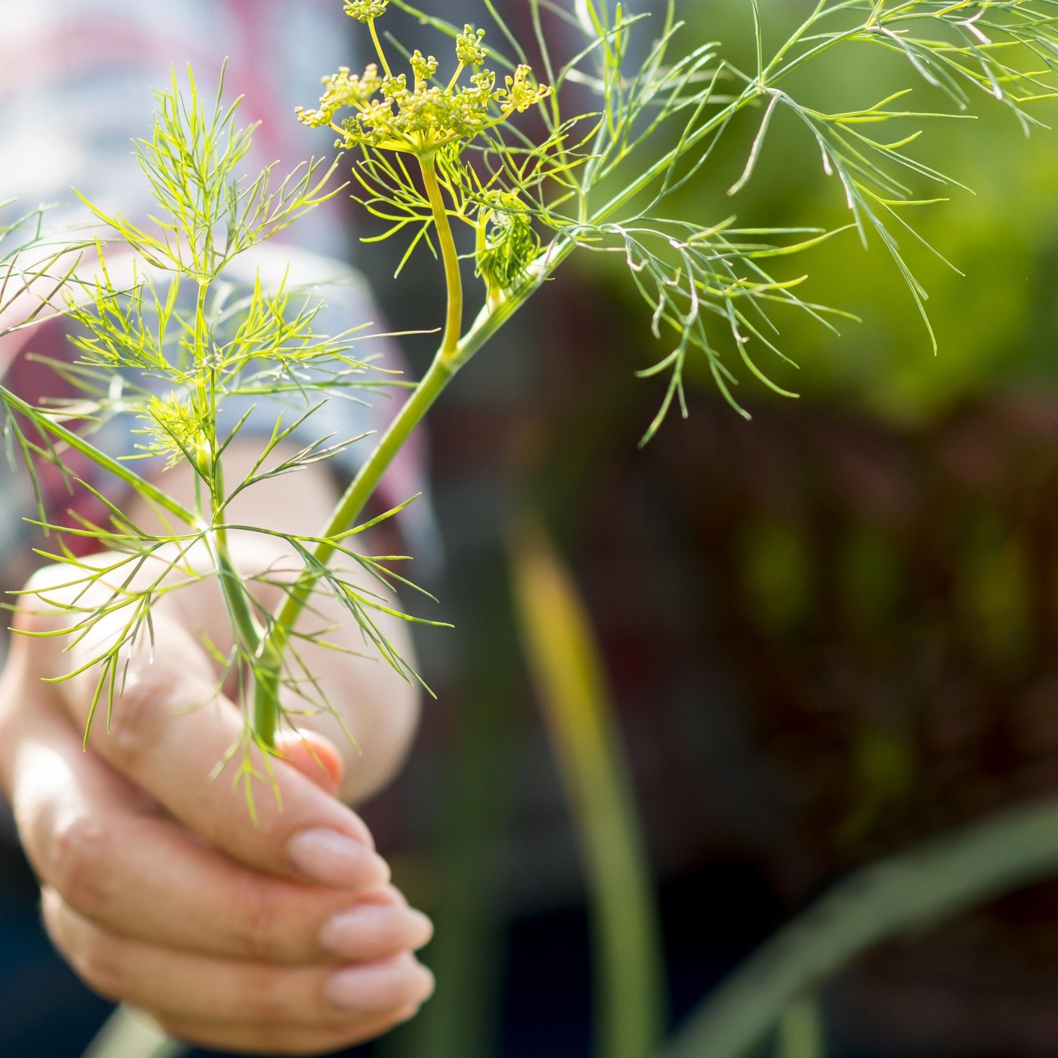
The dill flower head at column 417, row 93 is at a depth of 0.42 m.
The depth of the dill stem at column 372, row 481 is 0.44 m.
The z-distance from the camera to the point at column 247, row 890 is 0.49 m.
The distance of the dill stem at column 372, row 481 from the dill flower head at column 417, row 93 is about 0.07 m.
The point at column 355, row 933 sits 0.48 m from the camera.
The distance from the point at column 355, row 933 to the point at column 227, row 870 is 0.03 m.
The point at column 236, row 813 sits 0.48 m from the camera.
